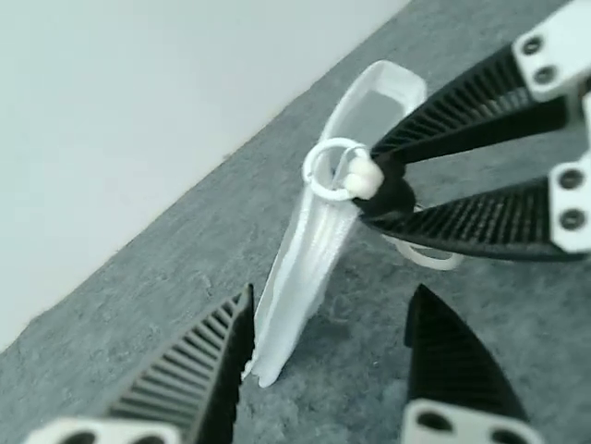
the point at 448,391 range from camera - 80 mm
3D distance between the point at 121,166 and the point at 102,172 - 21 mm
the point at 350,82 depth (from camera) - 492 mm
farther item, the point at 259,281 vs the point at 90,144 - the point at 90,144
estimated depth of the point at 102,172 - 486 mm
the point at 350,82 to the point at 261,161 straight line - 142 mm
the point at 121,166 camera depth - 494 mm
